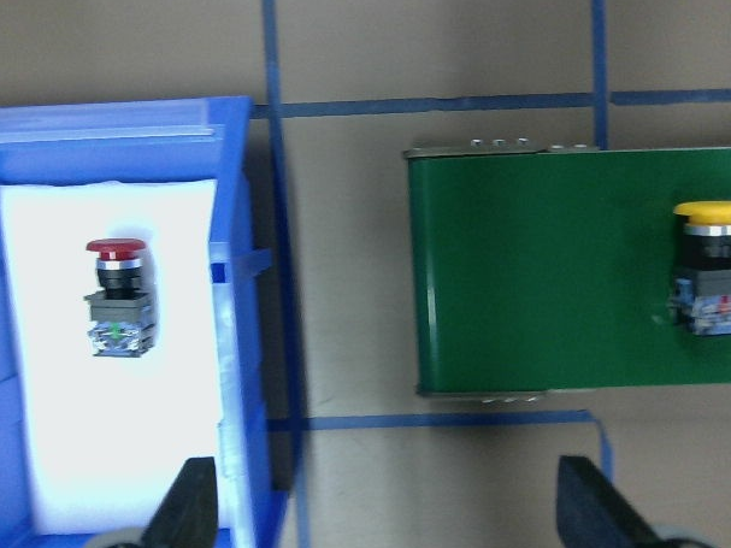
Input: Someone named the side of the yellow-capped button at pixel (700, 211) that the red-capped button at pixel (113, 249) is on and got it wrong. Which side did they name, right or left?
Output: Right
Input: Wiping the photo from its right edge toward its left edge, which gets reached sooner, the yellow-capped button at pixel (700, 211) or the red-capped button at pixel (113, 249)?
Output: The yellow-capped button
